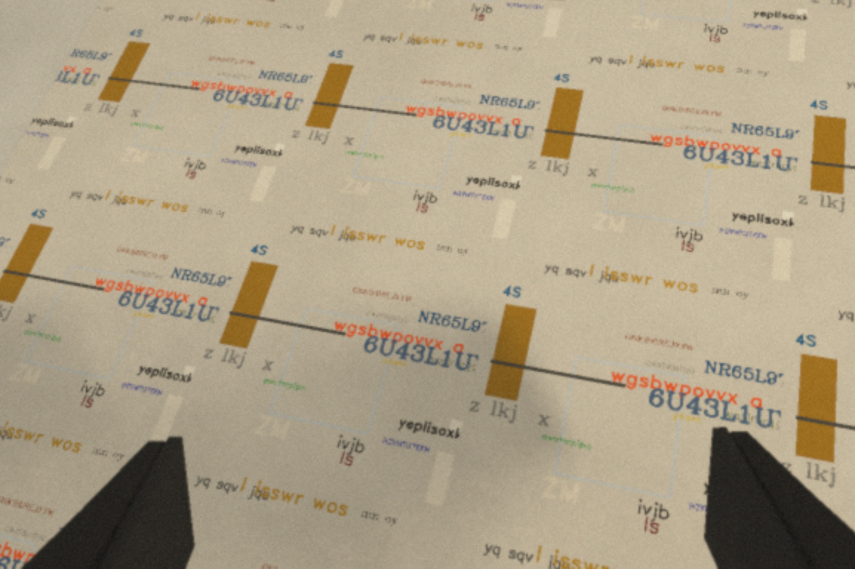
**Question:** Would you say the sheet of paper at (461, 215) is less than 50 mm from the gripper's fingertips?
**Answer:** nope

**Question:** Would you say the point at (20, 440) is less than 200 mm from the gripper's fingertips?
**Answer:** yep

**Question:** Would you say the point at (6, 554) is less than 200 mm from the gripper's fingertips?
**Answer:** yep

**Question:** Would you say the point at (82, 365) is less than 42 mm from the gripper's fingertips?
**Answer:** nope

